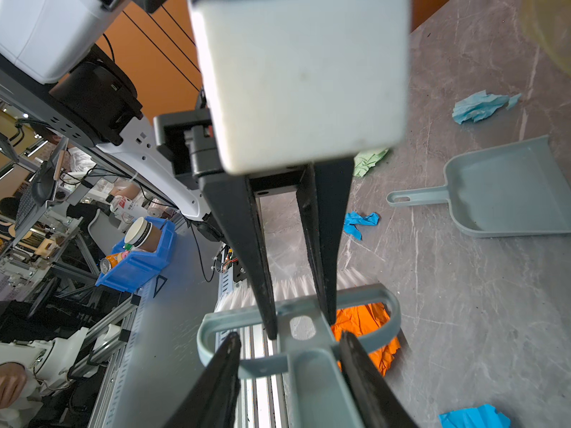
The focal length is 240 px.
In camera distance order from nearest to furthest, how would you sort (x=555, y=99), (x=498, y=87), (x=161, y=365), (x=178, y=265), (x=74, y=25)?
(x=74, y=25) → (x=555, y=99) → (x=498, y=87) → (x=161, y=365) → (x=178, y=265)

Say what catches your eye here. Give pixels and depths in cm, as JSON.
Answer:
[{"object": "matching dustpan", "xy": [512, 193], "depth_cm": 28.8}]

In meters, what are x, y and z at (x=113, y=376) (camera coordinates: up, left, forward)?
(-0.399, 0.449, 0.651)

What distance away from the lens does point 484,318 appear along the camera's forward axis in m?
0.249

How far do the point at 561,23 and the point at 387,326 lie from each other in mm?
245

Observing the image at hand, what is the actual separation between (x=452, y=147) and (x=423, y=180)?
66 millimetres

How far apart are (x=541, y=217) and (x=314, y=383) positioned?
32.9 centimetres

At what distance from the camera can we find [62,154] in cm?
62.2

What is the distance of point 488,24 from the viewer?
0.452 metres

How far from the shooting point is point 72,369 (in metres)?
0.768

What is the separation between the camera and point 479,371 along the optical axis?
0.233 meters

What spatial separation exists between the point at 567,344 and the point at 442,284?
0.333 ft

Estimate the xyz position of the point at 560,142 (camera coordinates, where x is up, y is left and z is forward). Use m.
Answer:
(0.082, -0.336, 0.283)

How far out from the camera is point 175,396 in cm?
47.5

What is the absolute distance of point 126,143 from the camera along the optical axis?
33.7 cm

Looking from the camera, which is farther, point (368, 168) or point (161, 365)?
point (161, 365)

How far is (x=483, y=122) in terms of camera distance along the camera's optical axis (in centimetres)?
35.8

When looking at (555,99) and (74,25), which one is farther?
(555,99)
